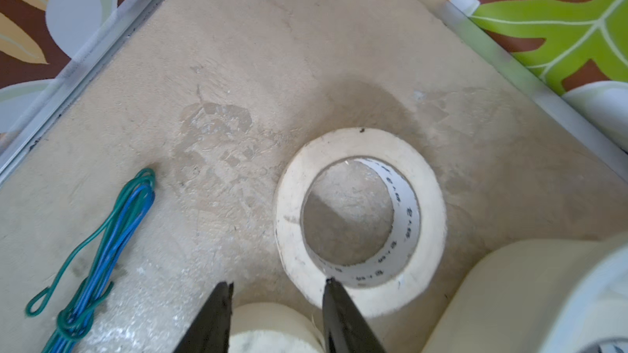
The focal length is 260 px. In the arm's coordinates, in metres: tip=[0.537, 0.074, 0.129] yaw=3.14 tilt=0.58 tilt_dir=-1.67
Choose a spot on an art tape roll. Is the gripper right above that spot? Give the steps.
Art tape roll: at (382, 282)
Spot straight below the gripper: (274, 246)
Gap right in the image ≈ 0.070 m
Gap up in the image ≈ -0.023 m
Image right, in the arm's axes = (cos(yaw), sin(yaw)) = (cos(3.14), sin(3.14)) = (-1.000, 0.002)
Image up, in the arm's axes = (-sin(yaw), cos(yaw)) = (-0.002, -1.000)
Move = gap right * image right + gap up * image up = 0.070 * (-1.000, 0.002) + (-0.023) * (-0.002, -1.000) = (-0.070, 0.023) m
New position = tip + move = (0.537, 0.074) + (-0.070, 0.023) = (0.467, 0.097) m
Length of the move = sqrt((-0.070)^2 + 0.023^2) = 0.074 m
Lined up (within 0.02 m)? 0.074 >= 0.02, so no
